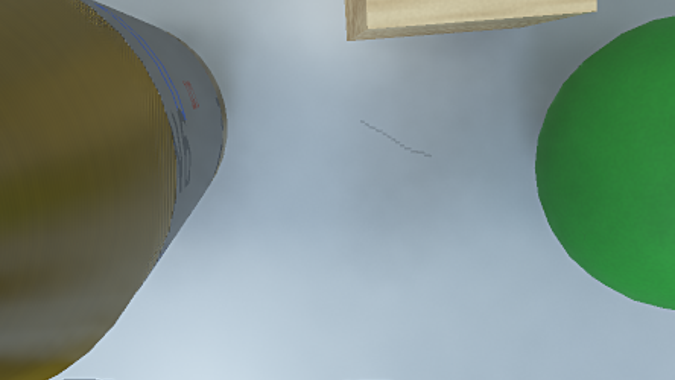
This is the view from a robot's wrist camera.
the ball seen at (671, 163) distance from viewpoint (cm): 13.7
est. distance the spot at (247, 55) to the ball seen at (671, 163) (cm): 10.4
depth to the spot at (578, 353) (cm): 20.7
the spot at (473, 98) depth from viewpoint (cm): 19.3
range the spot at (473, 98) to the spot at (599, 90) (cm): 4.6
depth at the spot at (247, 55) (cm): 18.6
the spot at (564, 171) depth value (cm): 15.4
farther of the spot at (266, 72) and the spot at (599, 90): spot at (266, 72)
